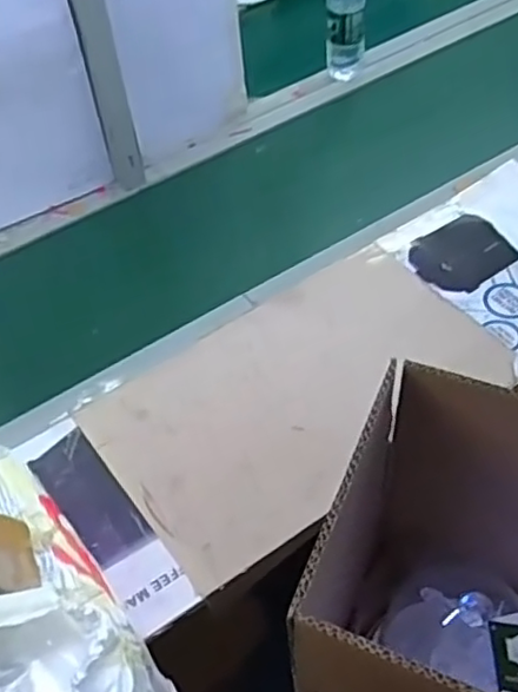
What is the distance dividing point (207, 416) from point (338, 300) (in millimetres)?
255

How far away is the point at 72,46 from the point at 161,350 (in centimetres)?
43.8

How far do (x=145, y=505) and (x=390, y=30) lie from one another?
1.521 m

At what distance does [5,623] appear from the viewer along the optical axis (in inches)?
21.08

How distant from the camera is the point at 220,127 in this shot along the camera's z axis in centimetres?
130.1

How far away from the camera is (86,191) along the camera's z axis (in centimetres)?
119.1

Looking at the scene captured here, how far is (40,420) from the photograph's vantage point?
3.035 ft

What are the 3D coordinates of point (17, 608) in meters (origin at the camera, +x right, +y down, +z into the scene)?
(-0.189, 0.205, 0.558)

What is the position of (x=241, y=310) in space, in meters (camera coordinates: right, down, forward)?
(-0.023, -0.047, 1.029)

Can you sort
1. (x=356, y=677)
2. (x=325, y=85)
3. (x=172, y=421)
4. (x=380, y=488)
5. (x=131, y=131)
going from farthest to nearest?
(x=325, y=85), (x=131, y=131), (x=172, y=421), (x=380, y=488), (x=356, y=677)

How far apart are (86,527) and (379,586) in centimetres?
33.9

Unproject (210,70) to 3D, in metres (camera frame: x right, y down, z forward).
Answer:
(-0.078, -0.441, 1.241)

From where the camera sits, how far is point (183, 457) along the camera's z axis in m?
0.858

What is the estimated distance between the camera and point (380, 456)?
625 mm

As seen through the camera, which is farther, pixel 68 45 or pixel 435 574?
pixel 68 45

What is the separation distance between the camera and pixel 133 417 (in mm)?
909

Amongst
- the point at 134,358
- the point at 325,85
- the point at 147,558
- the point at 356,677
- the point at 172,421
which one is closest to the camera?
the point at 356,677

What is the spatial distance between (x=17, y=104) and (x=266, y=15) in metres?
0.782

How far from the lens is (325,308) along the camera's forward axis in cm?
99.8

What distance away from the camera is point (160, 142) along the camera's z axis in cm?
122.9

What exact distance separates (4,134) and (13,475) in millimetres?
584

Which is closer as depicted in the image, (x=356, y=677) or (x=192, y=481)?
(x=356, y=677)
